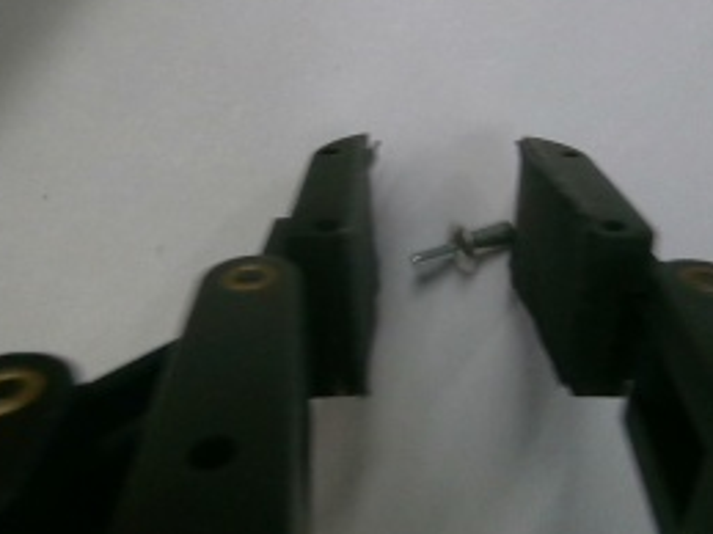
### Is the separation between the small rivet and the camera under 20 centimetres?
Yes.

### What's the straight distance from point [557, 218] over to point [315, 364]? No need to be exact. Don't use digits.
Four centimetres.

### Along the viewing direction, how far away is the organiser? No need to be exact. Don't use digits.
Not visible.

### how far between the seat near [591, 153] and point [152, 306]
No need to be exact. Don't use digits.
Not in the image.

### From the camera, how far is point [356, 293]? No need to be exact. Don't use digits.
Eight centimetres.

